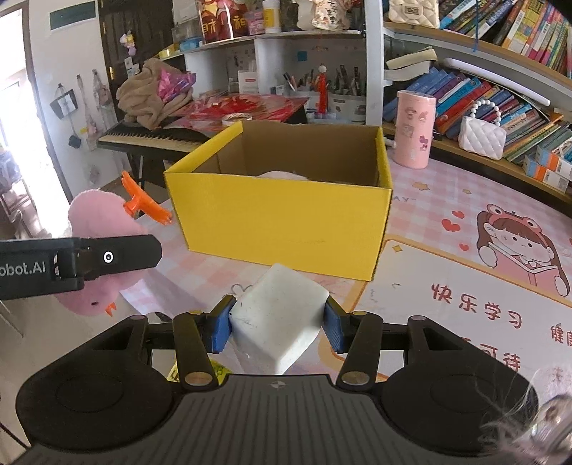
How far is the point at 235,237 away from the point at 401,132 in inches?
16.67

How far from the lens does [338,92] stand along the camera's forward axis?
781 millimetres

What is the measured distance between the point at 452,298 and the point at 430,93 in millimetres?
570

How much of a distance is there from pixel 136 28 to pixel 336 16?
163.8cm

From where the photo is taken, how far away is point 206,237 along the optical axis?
12.60 inches

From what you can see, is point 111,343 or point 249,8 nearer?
point 111,343

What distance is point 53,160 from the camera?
1659 mm

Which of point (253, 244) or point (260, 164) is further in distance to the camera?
point (260, 164)

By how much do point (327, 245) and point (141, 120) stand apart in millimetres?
970

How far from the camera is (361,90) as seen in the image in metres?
0.744

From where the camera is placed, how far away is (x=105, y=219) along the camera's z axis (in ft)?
0.417

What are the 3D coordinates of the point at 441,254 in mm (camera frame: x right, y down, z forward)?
(222, 23, 310)

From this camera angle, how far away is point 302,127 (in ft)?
1.326

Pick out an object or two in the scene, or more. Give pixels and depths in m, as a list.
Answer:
- box (279,222): 0.270 m
- white block (279,317): 0.118 m
- plush (97,215): 0.127 m
- pink cylinder (415,129): 0.461 m
- white quilted purse (483,138): 0.463 m

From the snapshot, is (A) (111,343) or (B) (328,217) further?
(B) (328,217)

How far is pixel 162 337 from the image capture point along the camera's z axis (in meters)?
0.080

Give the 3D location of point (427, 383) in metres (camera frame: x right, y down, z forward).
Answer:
(0.036, 0.035, 0.049)

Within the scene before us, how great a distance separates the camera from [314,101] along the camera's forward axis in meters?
0.760
